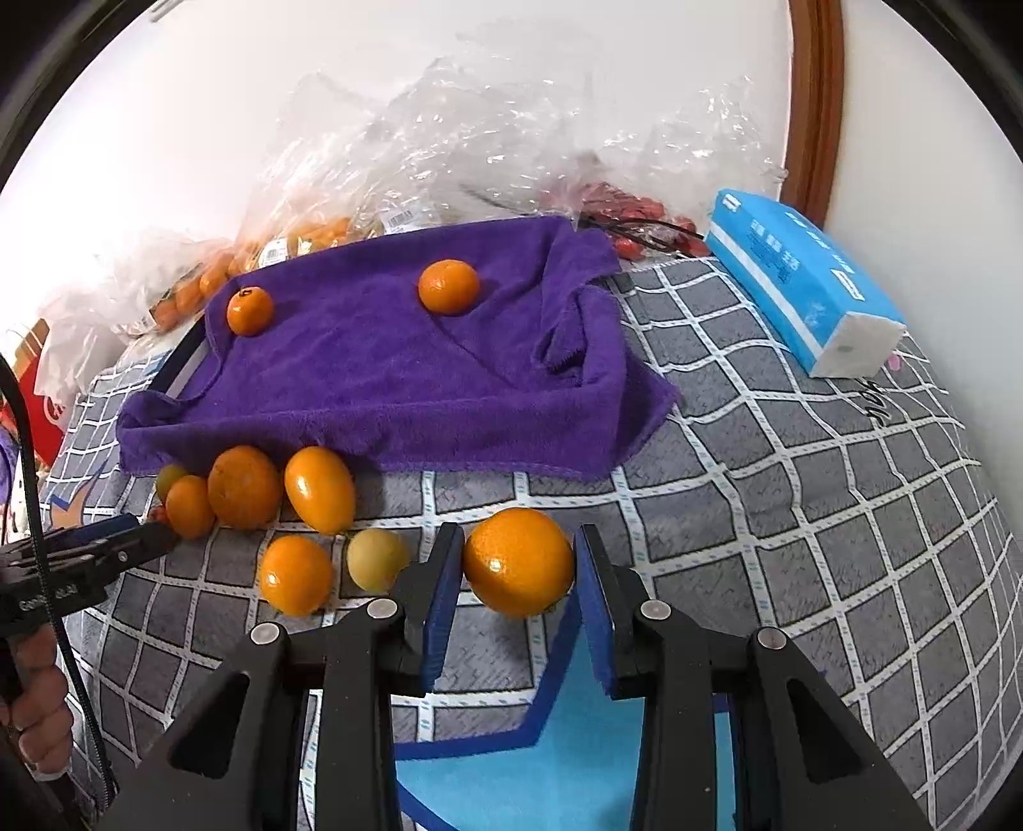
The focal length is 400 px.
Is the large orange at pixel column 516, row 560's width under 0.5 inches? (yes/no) No.
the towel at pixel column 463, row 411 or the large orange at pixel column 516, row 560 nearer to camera large orange
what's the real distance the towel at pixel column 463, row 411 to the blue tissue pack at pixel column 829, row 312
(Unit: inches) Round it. 8
